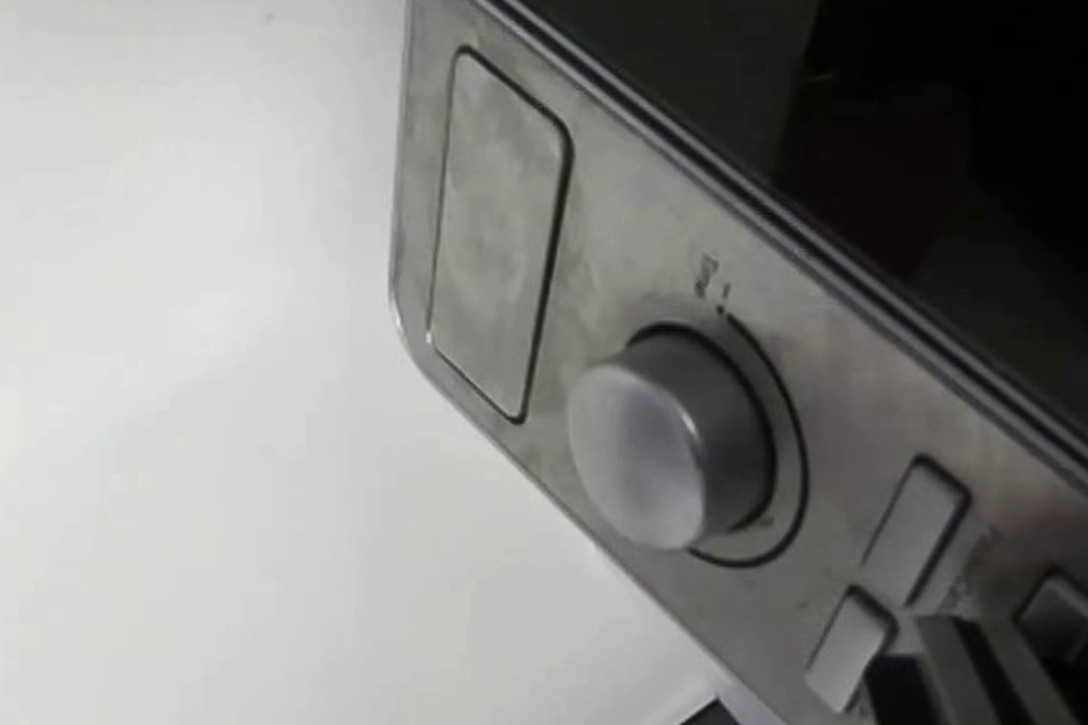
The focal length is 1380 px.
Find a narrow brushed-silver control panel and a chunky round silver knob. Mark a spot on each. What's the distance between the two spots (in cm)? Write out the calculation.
Narrow brushed-silver control panel: at (857, 400), depth ≈ 18.1 cm
Chunky round silver knob: at (665, 437), depth ≈ 19.7 cm
Gap in the image plane ≈ 2.6 cm
Depth gap = 19.7 - 18.1 = 1.6 cm
Straight-line distance = √(gap in the image plane² + depth gap²) = √(2.6² + 1.6²) = 3.1 cm
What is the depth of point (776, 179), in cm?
17.5
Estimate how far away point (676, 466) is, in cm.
19.8
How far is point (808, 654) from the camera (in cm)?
21.2
